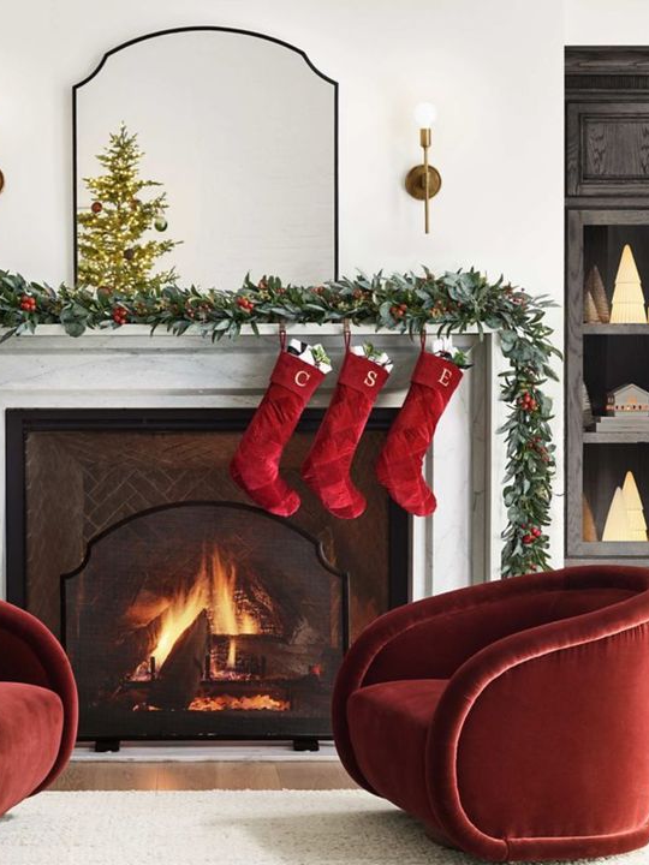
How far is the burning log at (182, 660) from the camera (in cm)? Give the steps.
Edges: (204, 610), (161, 711)
Physical size: about 37.1 cm
Size in the image = sqrt((204 - 161)^2 + (711 - 610)^2) = 110 px
Focal length: about 1310 px
Distance from the camera = focal length * physical size / size in the image = 1310 * 37.1 / 110 = 441.8 cm
